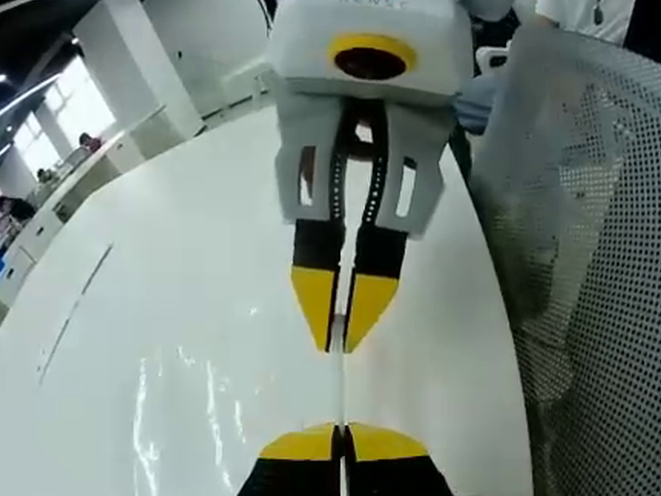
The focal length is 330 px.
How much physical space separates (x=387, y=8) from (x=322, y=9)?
1.8 cm

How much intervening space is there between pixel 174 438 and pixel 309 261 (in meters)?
0.182

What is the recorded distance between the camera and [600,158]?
0.140 metres

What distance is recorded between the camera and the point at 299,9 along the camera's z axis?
75 mm

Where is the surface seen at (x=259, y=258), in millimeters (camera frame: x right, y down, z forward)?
(-71, 10, 323)

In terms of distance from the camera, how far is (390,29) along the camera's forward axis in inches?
3.03

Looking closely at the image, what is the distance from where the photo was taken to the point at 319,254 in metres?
0.171

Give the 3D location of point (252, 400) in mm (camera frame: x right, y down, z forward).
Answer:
(-57, 108, 210)

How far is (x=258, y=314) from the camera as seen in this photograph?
0.886ft

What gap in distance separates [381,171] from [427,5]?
3.69 inches

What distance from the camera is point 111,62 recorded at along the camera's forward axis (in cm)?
288.1

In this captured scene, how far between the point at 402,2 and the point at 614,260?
0.545 feet

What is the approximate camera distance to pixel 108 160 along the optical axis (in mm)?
2393

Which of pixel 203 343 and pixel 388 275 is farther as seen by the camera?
pixel 203 343

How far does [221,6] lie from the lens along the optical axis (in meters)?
3.270

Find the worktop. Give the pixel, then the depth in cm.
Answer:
[144, 395], 24.1 cm

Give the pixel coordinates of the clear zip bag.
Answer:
(341, 392)

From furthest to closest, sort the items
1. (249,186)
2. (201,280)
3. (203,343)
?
(249,186) → (201,280) → (203,343)

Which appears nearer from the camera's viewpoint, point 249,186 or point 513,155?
point 513,155
